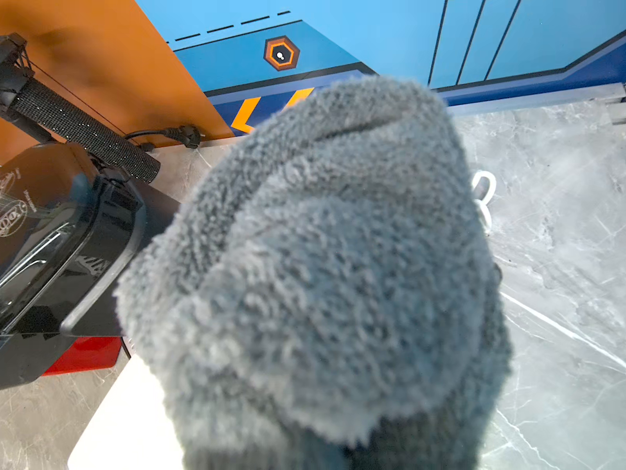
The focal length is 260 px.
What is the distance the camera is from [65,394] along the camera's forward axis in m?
0.39

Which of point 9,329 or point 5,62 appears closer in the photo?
point 9,329

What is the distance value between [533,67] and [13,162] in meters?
0.54

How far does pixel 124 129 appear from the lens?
18.49 inches

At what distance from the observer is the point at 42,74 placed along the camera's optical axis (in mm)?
366

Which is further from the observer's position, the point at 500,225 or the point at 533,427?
the point at 500,225

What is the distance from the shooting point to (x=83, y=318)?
19.5 centimetres

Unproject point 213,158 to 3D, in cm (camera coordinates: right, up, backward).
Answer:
(-17.1, 12.2, -44.8)

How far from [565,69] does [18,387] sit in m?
0.90

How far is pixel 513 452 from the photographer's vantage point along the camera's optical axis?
0.26m

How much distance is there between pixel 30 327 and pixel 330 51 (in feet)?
1.23

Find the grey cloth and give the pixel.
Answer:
(319, 264)

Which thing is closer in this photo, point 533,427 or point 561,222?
point 533,427

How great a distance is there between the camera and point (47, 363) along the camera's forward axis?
0.20m

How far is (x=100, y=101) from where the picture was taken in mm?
412

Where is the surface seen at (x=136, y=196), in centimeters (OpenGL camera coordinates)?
(-14.1, 2.9, -20.9)

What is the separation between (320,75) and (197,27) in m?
0.16

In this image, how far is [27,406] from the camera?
0.40 meters
